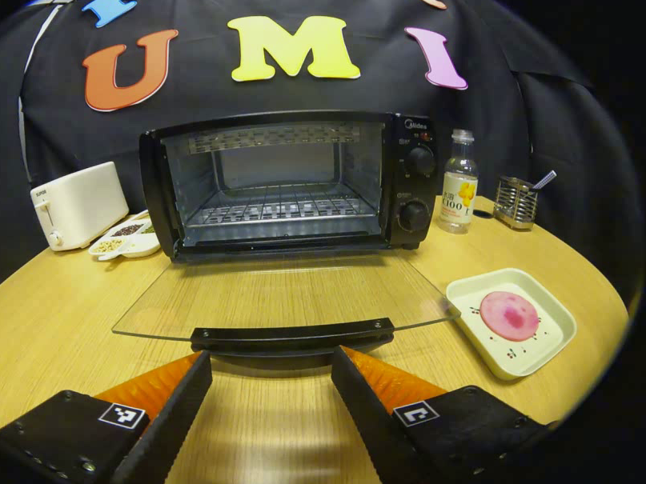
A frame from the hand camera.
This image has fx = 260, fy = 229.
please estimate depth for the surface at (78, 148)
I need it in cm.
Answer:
40.7 centimetres.
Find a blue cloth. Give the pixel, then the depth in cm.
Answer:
I can't tell, because I don't see any blue cloth.
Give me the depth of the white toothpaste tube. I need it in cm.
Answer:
I don't see a white toothpaste tube.
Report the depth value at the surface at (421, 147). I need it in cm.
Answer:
25.3 centimetres.
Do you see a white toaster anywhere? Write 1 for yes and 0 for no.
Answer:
1
